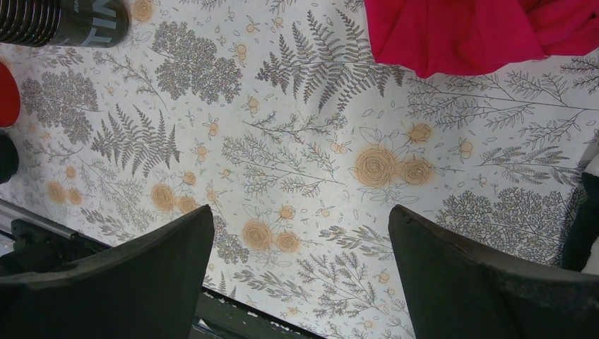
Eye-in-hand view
distance the spot at (401, 80) and the spot at (126, 308)
Give it in centimeters. Spell it out. twenty-nine centimetres
In terms of distance to the camera, which is greater: the spot at (540, 114) or the spot at (160, 287)? the spot at (540, 114)
Estimate depth: the spot at (138, 323). Give it in centimeters. Spell it out. eight centimetres
